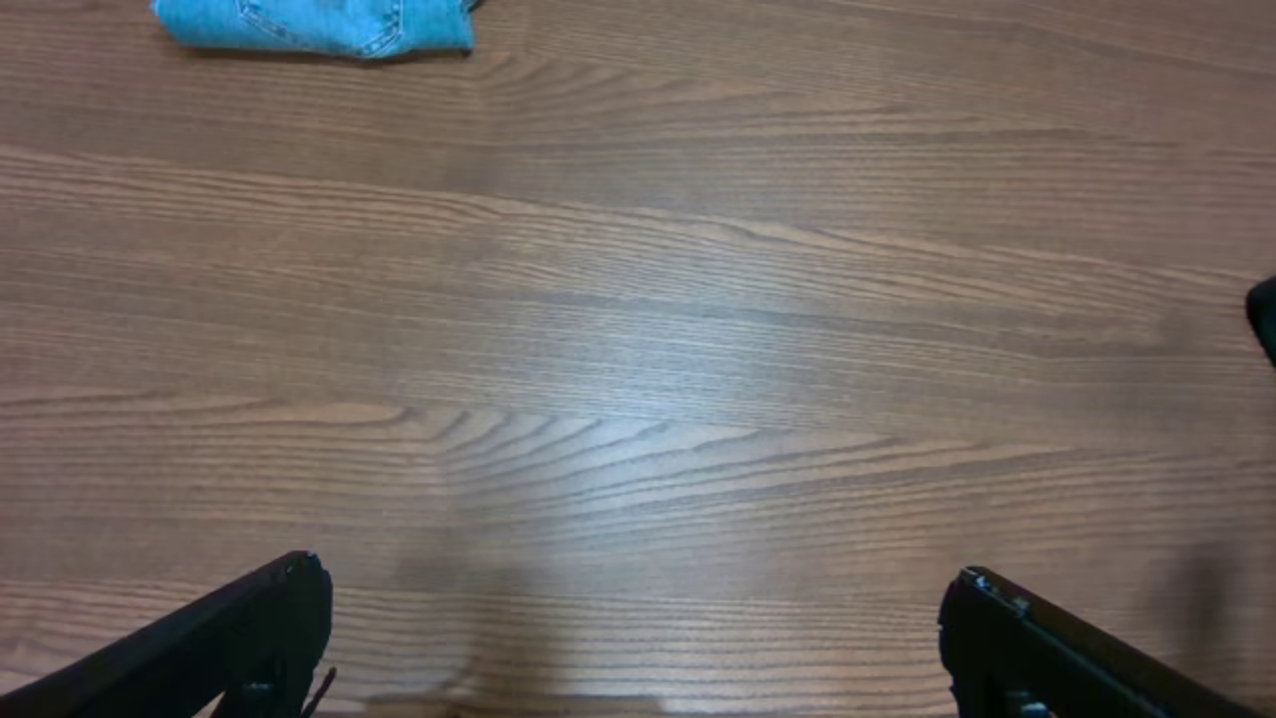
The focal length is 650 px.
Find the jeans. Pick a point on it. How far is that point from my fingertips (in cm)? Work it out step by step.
Where the fingertips would meet: at (633, 590), depth ≈ 9.5 cm
Jeans: at (351, 28), depth ≈ 46.8 cm
Ahead = object depth − fingertip depth = 46.8 − 9.5 = 37.3 cm
Right of the fingertips ≈ -20.9 cm
Down from the fingertips ≈ -27.6 cm
Straight-line distance = √(ahead² + right² + down²) = √(37.3² + (-20.9)² + (-27.6)²) = 50.9 cm
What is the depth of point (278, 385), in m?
0.438
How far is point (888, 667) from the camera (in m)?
0.459
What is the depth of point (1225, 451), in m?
0.530
